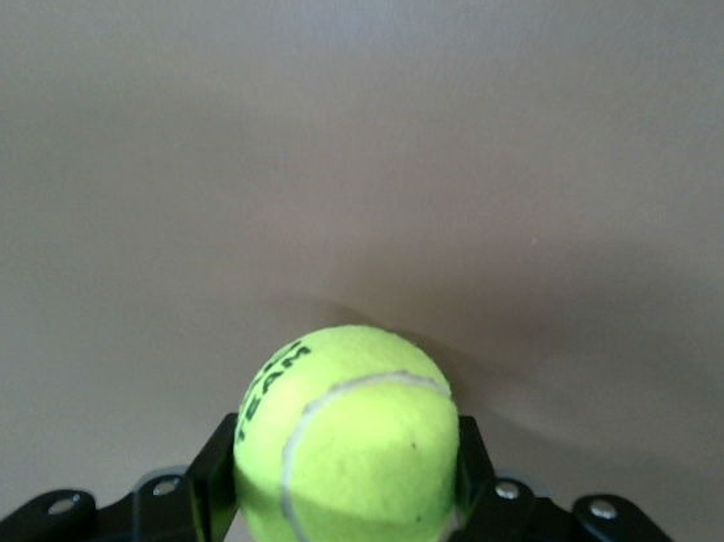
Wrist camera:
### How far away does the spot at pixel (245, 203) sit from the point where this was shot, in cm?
Roughly 16.6 cm from the viewpoint.

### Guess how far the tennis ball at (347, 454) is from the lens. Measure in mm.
Close to 118 mm.

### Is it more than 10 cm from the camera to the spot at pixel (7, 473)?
yes

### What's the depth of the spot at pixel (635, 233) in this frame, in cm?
Somewhere near 14.1 cm.

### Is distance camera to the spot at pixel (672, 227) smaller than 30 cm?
yes

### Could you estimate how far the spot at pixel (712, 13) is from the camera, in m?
Somewhere near 0.122 m.

